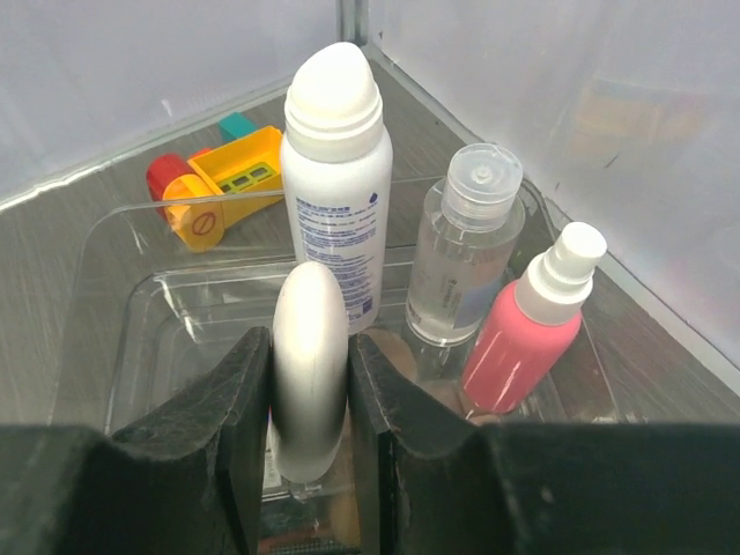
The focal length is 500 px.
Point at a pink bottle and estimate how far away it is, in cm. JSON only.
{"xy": [531, 328], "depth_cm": 19.3}
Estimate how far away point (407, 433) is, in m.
0.075
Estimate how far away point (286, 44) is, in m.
0.612
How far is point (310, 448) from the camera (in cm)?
12.4
